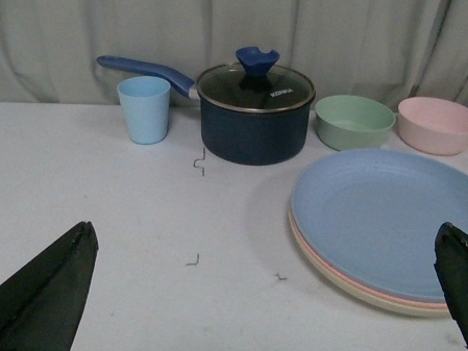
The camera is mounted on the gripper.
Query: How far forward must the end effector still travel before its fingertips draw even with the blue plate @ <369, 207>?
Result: approx. 30.5 cm
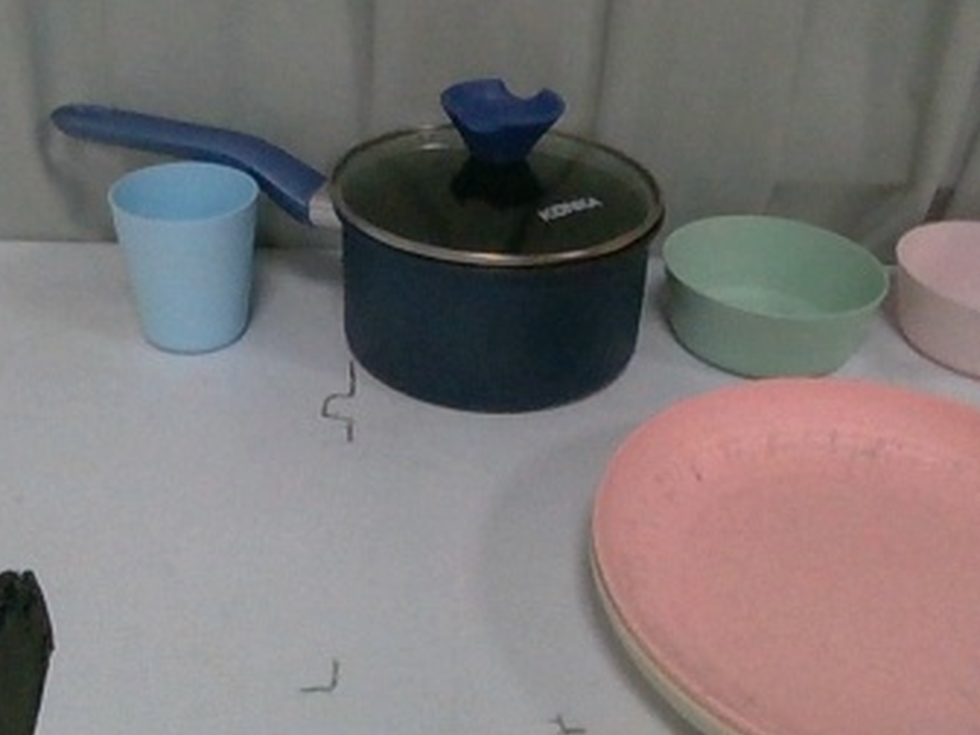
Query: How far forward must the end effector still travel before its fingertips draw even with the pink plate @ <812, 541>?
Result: approx. 30.2 cm
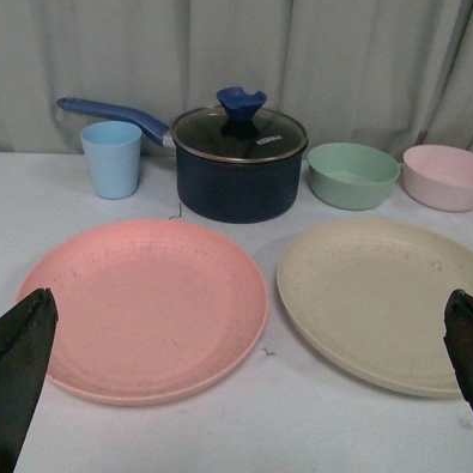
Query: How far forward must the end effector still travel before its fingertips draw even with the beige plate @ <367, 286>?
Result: approx. 29.0 cm
